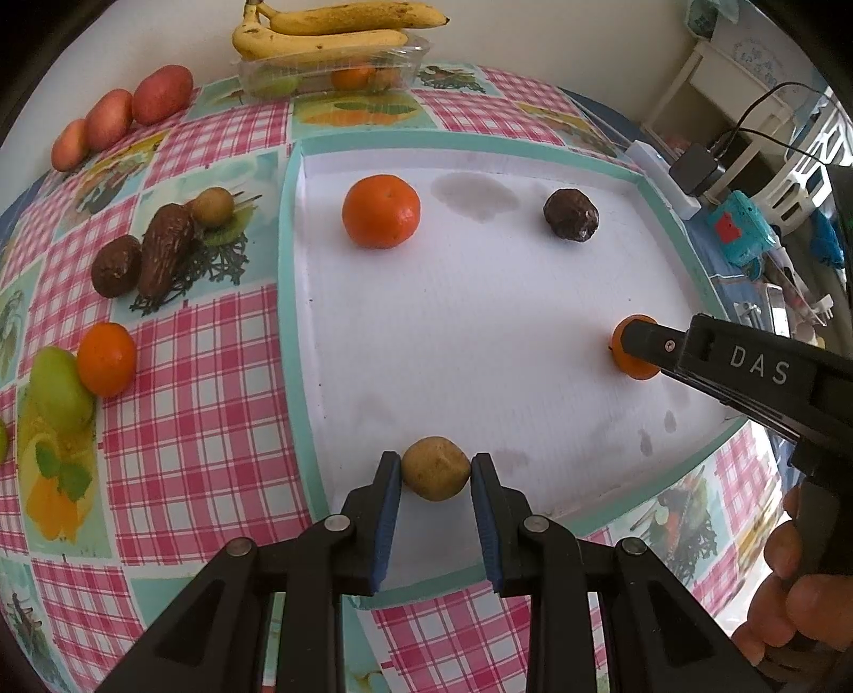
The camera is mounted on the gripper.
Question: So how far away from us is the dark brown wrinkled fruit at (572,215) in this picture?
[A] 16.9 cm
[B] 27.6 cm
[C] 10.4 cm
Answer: [A]

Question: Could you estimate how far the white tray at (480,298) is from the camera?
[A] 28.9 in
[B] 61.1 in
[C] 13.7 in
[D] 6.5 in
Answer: [D]

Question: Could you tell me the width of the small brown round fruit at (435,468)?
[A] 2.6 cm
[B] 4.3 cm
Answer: [A]

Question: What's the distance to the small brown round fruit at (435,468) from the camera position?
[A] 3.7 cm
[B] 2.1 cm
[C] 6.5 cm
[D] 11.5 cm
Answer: [D]

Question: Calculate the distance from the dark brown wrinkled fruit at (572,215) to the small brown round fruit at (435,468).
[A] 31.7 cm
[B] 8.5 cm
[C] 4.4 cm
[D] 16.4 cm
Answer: [D]

